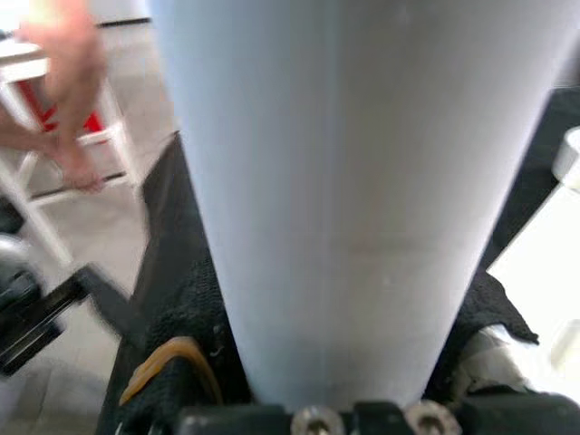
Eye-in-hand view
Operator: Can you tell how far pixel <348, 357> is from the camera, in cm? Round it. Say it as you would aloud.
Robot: Six centimetres.
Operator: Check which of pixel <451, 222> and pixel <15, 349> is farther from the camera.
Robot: Pixel <15, 349>.
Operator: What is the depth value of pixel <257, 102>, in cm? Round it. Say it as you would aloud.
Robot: Four centimetres.
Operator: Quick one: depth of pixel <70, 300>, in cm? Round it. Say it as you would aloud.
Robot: Twenty centimetres.
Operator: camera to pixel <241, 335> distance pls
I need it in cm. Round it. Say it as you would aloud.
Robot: Six centimetres.
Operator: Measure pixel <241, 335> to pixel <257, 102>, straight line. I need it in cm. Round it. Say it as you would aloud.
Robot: Four centimetres.
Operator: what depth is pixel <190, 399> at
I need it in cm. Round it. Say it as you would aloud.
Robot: Six centimetres.
